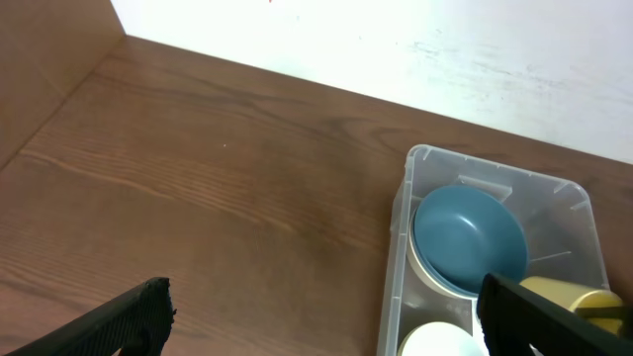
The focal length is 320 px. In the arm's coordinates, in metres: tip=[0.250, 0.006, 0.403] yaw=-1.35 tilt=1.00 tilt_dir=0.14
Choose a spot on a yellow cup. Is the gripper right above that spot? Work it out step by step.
Yellow cup: pixel (586, 293)
Spot straight below the gripper: (278, 352)
Gap right in the image: about 0.302 m
Gap up in the image: about 0.047 m
Image right, in the arm's axes = (cos(yaw), sin(yaw)) = (cos(-1.35), sin(-1.35)) = (0.219, -0.976)
Image up, in the arm's axes = (-sin(yaw), cos(yaw)) = (0.976, 0.219)
Move = gap right * image right + gap up * image up = 0.302 * (0.219, -0.976) + 0.047 * (0.976, 0.219) = (0.112, -0.284) m
Goal = tip + move = (0.250, 0.006) + (0.112, -0.284) = (0.362, -0.278) m
Length of the move = sqrt(0.112^2 + (-0.284)^2) = 0.305 m
Lined up (within 0.02 m)? 0.305 >= 0.02, so no
